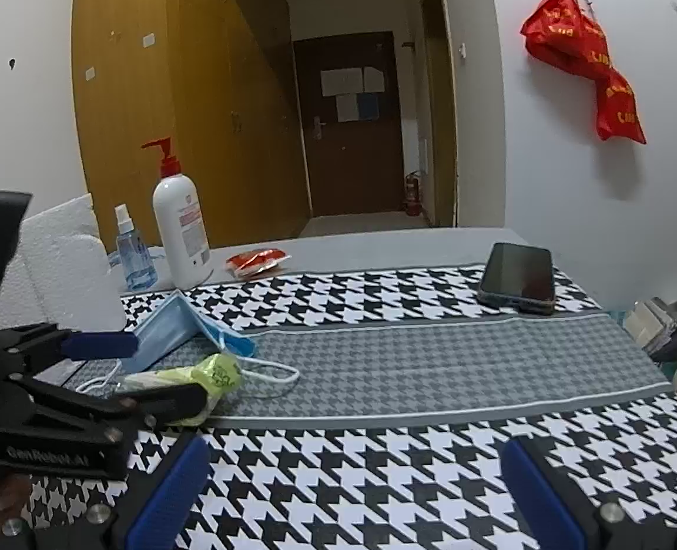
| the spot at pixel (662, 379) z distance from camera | 18.2 centimetres |
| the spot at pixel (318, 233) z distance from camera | 342.0 centimetres |
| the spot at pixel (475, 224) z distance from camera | 167.1 centimetres |
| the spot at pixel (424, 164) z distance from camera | 325.4 centimetres |
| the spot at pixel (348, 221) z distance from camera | 370.9 centimetres |
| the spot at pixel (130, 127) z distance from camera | 132.8 centimetres |
